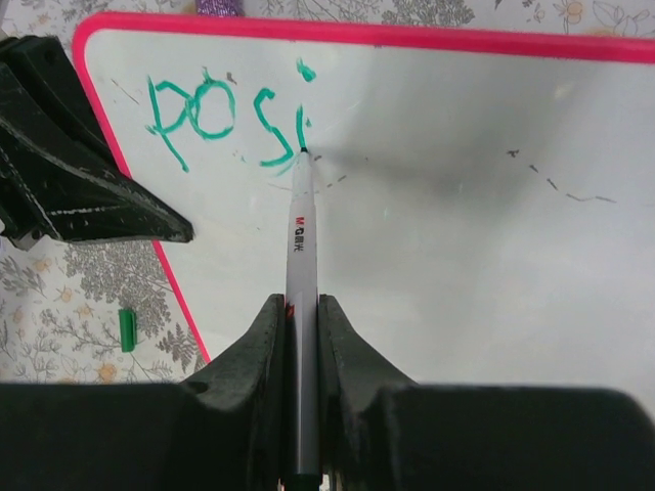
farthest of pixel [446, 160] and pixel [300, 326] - Pixel [446, 160].
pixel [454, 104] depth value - 162mm.
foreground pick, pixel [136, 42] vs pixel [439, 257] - Pixel [136, 42].
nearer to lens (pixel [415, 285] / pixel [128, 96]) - Pixel [128, 96].
